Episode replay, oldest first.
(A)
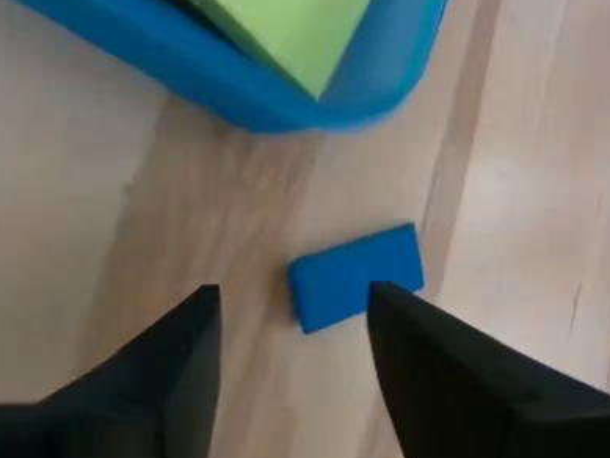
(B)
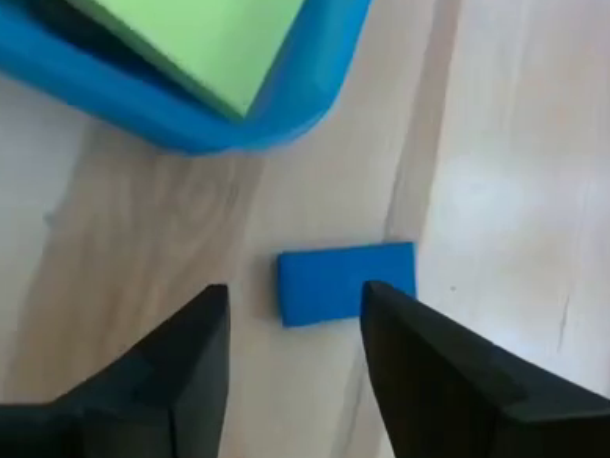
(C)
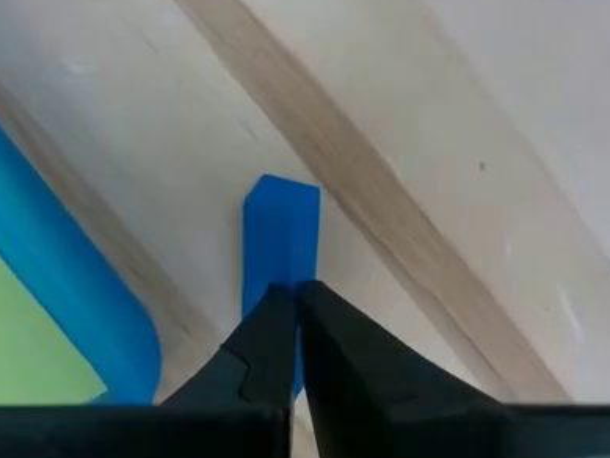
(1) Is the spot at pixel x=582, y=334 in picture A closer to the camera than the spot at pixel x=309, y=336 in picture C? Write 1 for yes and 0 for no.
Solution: 0
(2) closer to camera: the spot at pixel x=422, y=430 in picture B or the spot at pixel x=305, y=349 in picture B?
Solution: spot at pixel x=422, y=430 in picture B
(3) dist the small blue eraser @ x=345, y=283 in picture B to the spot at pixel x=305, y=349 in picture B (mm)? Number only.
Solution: 21
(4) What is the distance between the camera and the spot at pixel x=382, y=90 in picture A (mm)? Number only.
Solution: 130
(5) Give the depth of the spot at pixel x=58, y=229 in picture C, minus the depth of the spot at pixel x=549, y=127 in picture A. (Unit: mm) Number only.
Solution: -118
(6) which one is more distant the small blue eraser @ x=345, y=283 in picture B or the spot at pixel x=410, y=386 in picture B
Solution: small blue eraser @ x=345, y=283 in picture B
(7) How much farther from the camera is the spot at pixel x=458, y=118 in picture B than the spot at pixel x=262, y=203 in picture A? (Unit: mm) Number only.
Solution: 36
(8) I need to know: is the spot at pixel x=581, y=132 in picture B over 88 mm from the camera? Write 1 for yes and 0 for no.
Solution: 1
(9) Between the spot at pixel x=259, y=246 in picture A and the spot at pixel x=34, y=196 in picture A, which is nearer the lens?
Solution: spot at pixel x=34, y=196 in picture A
